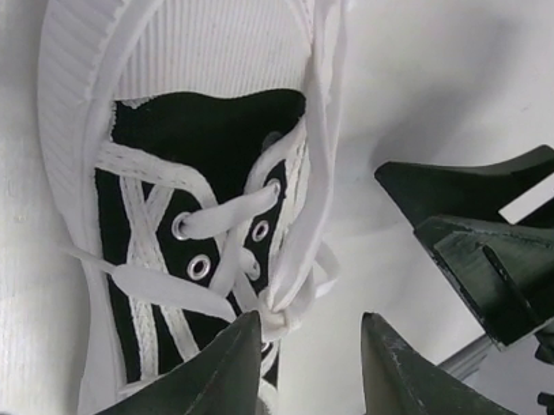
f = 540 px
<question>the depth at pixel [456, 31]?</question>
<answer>30.5 centimeters</answer>
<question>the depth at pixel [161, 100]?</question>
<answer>15.1 centimeters</answer>
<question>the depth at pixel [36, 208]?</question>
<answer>18.6 centimeters</answer>
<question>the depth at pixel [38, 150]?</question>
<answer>17.8 centimeters</answer>
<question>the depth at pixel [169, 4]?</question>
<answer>14.2 centimeters</answer>
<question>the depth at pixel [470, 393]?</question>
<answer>8.4 centimeters</answer>
